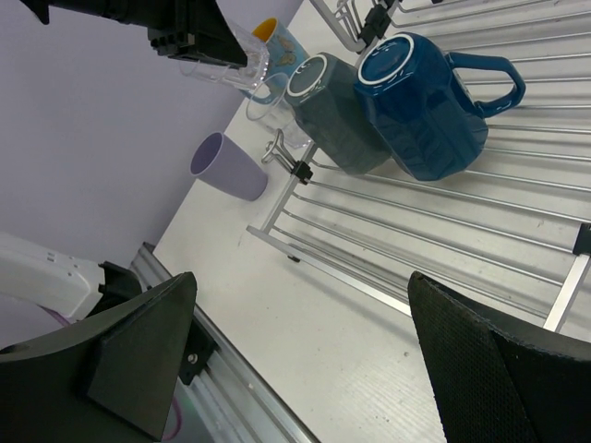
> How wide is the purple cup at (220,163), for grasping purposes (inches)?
2.7 inches
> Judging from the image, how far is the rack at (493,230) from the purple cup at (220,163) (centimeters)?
35.9 centimeters
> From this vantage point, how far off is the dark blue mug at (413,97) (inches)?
10.2 inches
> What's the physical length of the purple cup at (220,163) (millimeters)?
121 millimeters
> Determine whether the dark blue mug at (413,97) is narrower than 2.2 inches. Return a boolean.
false
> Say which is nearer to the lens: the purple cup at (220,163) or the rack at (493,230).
the rack
